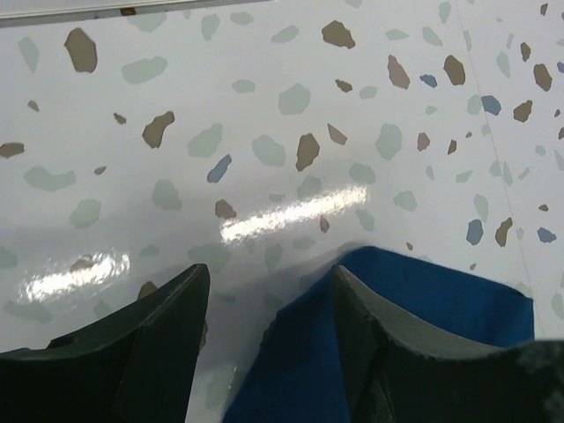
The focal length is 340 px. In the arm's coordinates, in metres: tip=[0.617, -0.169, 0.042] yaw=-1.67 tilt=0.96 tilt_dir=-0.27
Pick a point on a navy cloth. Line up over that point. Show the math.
Navy cloth: pixel (293, 385)
Spot straight below the gripper: (260, 268)
Error right in the picture ≈ 0.017 m
Error up in the picture ≈ -0.057 m
Picture right, in the arm's axes = (cos(yaw), sin(yaw)) = (cos(-1.67), sin(-1.67)) = (-0.099, -0.995)
Picture up, in the arm's axes = (-sin(yaw), cos(yaw)) = (0.995, -0.099)
Move = error right * picture right + error up * picture up = 0.017 * (-0.099, -0.995) + (-0.057) * (0.995, -0.099) = (-0.058, -0.011) m
Goal = tip + move = (0.617, -0.169) + (-0.058, -0.011) = (0.559, -0.180) m
Length of the move = sqrt((-0.058)^2 + (-0.011)^2) = 0.059 m
Lined up to begin with (within 0.02 m)? 0.059 >= 0.02, so no
